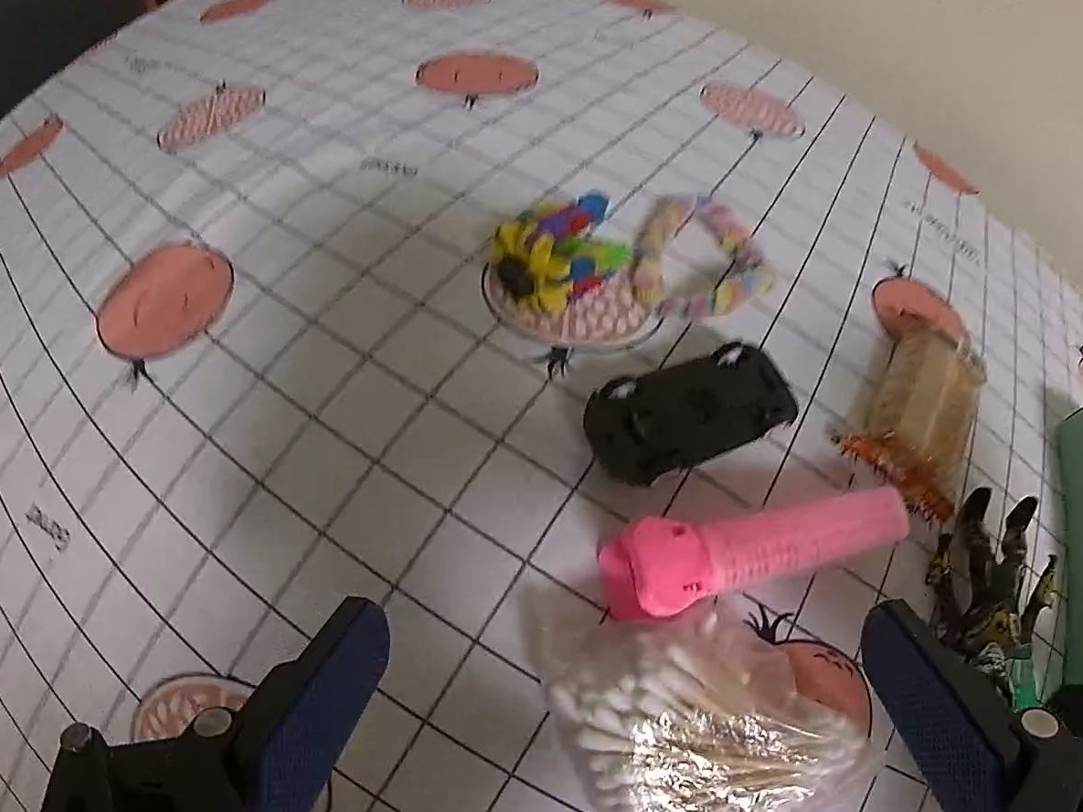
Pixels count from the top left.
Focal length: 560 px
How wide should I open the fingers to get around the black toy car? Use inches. About 1.3 in.
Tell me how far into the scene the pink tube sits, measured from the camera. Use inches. About 6.3 in.
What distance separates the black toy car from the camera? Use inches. About 6.9 in.
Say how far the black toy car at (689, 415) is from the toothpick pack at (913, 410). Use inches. About 3.9 in.
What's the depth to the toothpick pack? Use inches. About 8.0 in.
